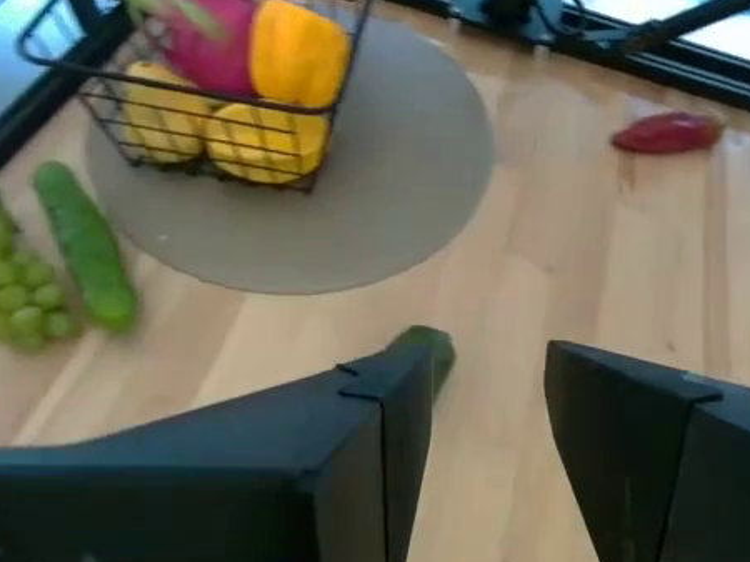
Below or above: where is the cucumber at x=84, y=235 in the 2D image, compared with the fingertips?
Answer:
Above.
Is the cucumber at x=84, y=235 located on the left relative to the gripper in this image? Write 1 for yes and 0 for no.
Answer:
1
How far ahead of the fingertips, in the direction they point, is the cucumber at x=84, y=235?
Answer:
11.1 in.
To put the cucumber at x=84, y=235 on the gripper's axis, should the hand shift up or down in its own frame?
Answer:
Down.
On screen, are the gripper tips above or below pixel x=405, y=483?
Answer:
Above.
